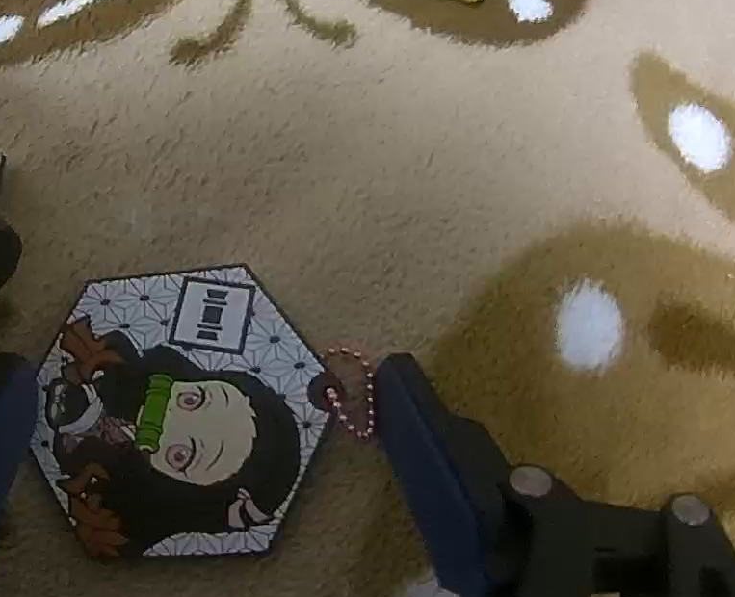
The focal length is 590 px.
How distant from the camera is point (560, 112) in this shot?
0.167 m

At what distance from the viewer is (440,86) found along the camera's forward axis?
0.165 meters

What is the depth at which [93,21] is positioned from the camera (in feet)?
0.524

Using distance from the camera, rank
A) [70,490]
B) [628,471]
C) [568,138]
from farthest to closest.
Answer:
1. [568,138]
2. [628,471]
3. [70,490]

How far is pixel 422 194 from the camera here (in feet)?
0.489

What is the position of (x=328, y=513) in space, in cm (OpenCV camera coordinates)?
(-0.6, 4.4, 11.7)

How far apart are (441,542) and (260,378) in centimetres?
5.3

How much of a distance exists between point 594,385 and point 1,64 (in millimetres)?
192

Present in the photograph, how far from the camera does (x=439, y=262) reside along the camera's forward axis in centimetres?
14.2

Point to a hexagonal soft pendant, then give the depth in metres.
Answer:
[176, 418], 0.115 metres

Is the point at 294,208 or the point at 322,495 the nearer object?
the point at 322,495

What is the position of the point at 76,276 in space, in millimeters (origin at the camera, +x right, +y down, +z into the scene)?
(-67, -4, 127)

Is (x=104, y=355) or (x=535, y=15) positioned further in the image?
(x=535, y=15)

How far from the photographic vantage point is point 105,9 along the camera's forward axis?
0.162 m

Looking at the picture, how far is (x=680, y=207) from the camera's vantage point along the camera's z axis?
16.0 centimetres

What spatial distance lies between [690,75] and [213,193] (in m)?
0.174

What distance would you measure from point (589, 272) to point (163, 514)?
11.4 centimetres

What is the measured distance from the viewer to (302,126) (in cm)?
15.3
